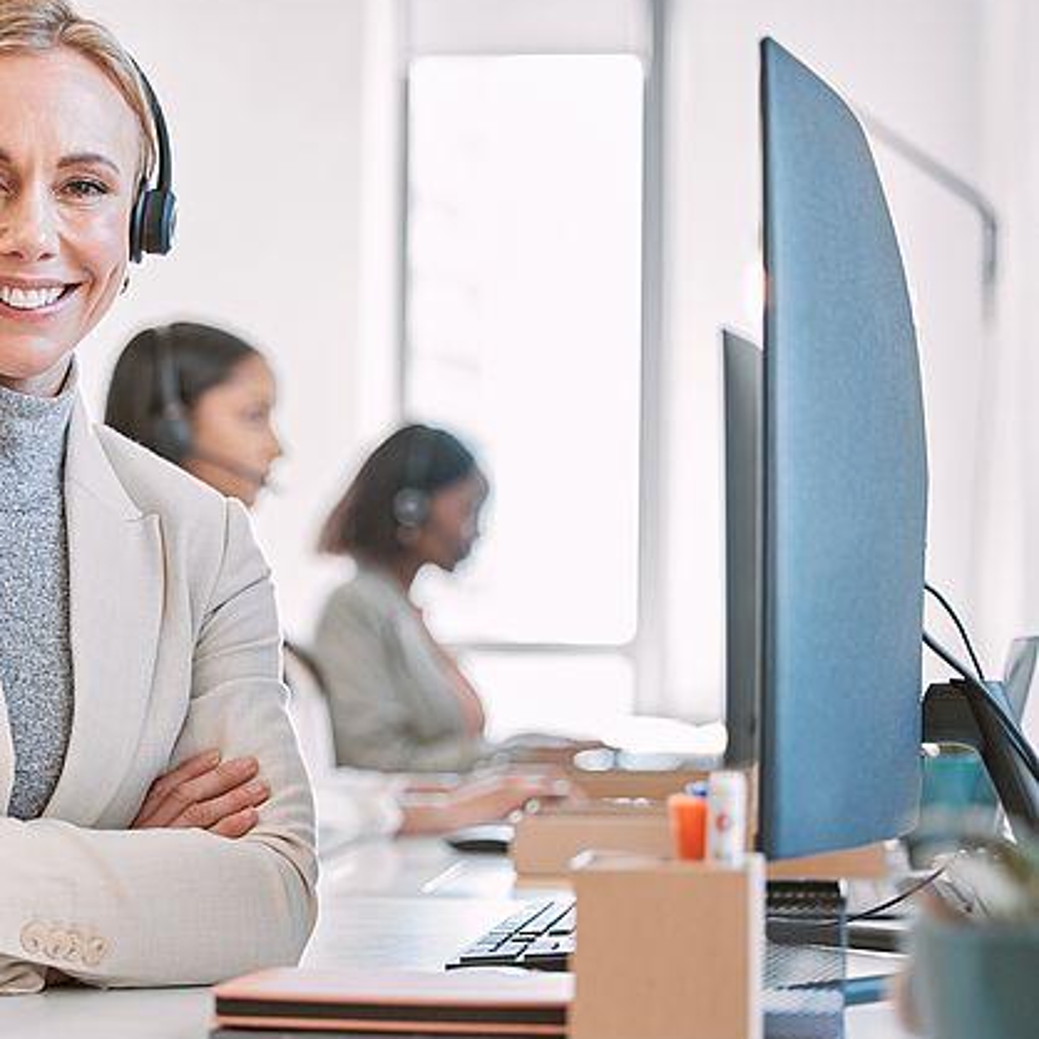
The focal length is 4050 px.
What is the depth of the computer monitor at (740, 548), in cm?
251.1
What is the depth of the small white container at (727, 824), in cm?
174.8
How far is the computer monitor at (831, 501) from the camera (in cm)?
193.7
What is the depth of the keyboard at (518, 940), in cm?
225.6
